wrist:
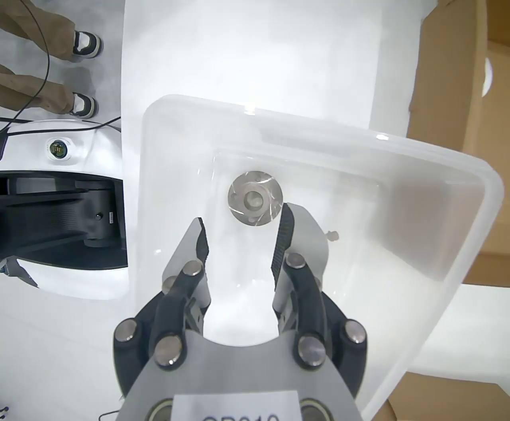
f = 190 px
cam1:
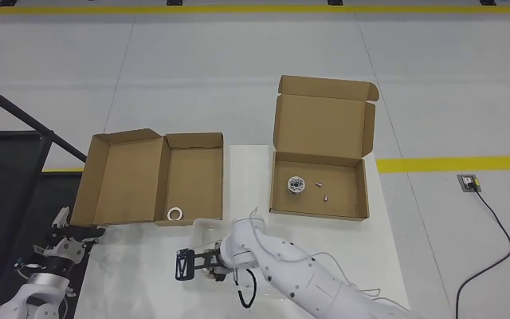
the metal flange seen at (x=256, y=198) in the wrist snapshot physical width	5.7 cm
